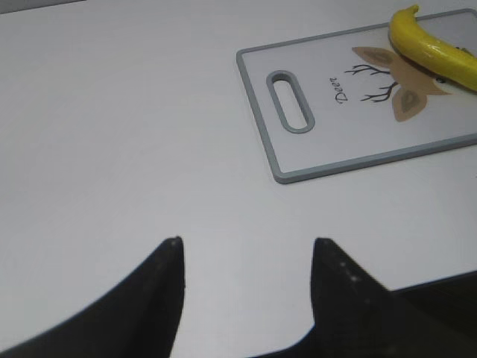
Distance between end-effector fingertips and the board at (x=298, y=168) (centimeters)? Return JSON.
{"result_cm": 28.8}
